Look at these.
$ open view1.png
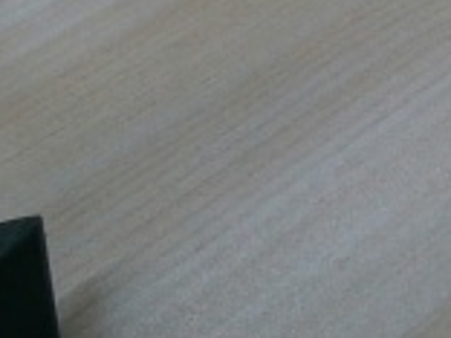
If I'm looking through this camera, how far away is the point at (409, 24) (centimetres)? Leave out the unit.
13.2
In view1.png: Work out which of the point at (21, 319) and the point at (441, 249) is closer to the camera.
point at (21, 319)
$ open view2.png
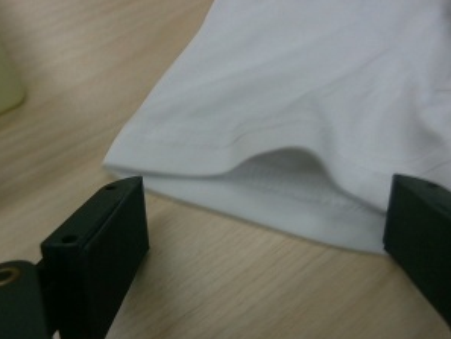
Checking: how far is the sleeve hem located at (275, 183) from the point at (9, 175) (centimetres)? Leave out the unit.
9.8
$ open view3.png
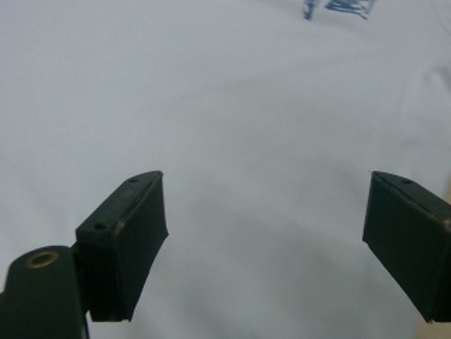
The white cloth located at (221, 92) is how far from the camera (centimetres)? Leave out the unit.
17.7
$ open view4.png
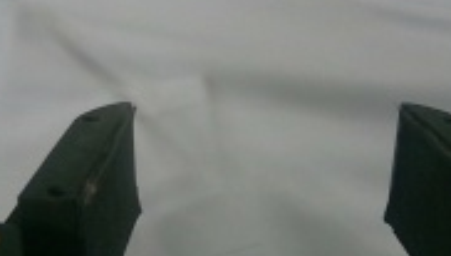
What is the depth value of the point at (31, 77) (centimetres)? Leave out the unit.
17.1
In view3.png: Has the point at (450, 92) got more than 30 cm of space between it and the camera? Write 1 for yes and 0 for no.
0
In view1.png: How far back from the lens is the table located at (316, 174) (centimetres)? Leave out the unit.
11.6
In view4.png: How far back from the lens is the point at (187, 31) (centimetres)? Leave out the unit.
17.3
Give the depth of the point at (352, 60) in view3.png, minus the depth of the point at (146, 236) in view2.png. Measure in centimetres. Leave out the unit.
7.8
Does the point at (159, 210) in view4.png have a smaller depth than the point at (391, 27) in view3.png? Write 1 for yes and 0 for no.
1
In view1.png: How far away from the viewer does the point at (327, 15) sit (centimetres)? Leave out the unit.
13.5
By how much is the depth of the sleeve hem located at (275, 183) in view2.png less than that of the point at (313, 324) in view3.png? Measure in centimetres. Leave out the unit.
2.7
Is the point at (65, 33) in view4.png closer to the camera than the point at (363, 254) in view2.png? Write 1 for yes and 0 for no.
0
